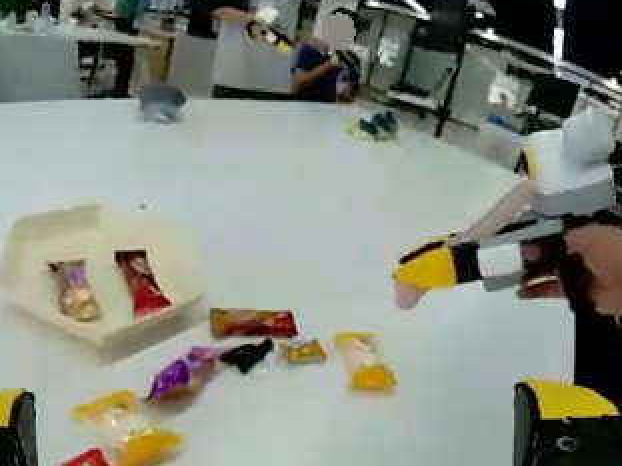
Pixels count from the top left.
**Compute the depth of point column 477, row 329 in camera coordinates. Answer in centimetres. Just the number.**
51.9

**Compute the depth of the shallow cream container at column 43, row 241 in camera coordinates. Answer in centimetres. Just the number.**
39.0

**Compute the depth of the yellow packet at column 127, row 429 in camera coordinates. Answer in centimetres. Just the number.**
23.9

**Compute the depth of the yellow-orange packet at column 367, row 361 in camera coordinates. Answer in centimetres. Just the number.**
38.5

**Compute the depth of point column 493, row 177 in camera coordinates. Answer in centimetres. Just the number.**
149.6

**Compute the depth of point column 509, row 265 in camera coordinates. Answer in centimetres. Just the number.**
28.4

